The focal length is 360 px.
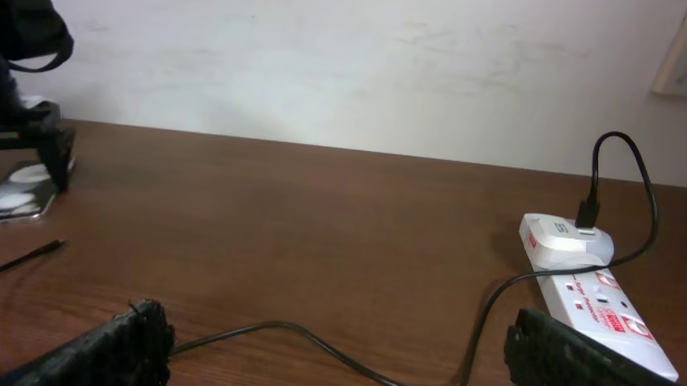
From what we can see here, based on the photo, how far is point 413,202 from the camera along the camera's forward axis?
0.487m

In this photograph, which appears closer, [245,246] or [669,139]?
[245,246]

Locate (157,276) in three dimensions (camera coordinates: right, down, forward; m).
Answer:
(-0.179, 0.080, 0.344)

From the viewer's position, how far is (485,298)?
1.108 ft

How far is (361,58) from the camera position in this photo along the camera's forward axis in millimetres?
556

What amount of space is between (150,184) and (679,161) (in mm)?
787

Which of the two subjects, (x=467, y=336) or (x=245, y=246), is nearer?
(x=467, y=336)

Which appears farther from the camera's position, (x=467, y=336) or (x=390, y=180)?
(x=390, y=180)

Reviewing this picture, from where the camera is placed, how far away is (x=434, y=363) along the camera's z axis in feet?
0.909

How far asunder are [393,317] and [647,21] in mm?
517

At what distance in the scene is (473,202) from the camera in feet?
1.623

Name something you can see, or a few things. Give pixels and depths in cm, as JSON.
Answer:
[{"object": "cream plate", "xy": [684, 47], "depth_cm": 47.0}]

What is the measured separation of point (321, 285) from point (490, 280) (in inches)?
6.65

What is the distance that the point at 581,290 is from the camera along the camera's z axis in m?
0.314

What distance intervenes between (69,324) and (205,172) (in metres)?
0.279

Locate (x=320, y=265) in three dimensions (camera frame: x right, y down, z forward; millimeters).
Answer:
(-24, 74, 369)

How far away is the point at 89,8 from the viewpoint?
1.935ft

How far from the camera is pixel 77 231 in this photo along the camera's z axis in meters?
0.398
